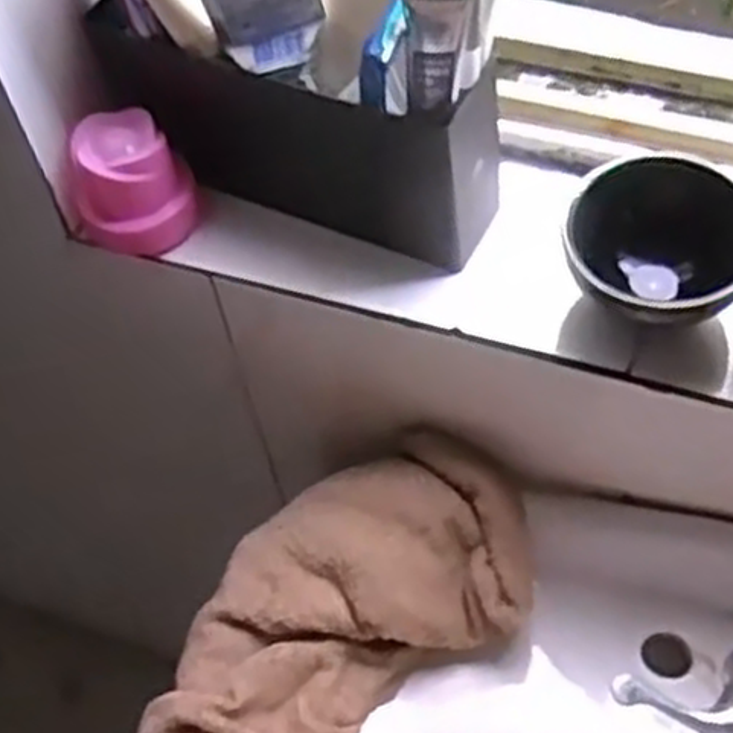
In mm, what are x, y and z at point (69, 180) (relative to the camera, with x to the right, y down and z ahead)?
(-145, -91, 566)

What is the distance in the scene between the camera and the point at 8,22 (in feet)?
1.649

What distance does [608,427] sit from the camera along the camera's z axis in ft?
1.977

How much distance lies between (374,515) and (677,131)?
25.2cm

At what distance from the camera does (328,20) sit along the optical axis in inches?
20.24

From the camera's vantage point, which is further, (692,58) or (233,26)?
(692,58)

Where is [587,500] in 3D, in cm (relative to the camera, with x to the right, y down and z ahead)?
(11.9, 7.2, 61.4)

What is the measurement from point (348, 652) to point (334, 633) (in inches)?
0.56

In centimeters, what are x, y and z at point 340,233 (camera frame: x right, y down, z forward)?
(-1.3, -6.8, 59.2)

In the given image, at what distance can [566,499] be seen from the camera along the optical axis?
618 mm

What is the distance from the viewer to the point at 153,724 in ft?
1.859

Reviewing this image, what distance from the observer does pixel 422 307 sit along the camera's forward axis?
1.795ft

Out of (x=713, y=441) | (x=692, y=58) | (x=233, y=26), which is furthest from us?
(x=692, y=58)

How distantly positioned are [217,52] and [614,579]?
1.114ft

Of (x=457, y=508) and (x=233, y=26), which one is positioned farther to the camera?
(x=457, y=508)

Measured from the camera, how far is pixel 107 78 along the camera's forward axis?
0.565 metres

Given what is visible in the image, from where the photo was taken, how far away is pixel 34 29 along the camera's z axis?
0.525m

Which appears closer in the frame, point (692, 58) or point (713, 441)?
point (713, 441)

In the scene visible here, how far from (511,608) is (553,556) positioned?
60 millimetres

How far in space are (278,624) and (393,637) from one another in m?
0.059

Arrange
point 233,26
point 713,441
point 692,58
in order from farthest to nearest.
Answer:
point 692,58 → point 713,441 → point 233,26

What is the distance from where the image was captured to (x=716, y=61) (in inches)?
26.62

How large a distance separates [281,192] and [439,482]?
0.171 metres
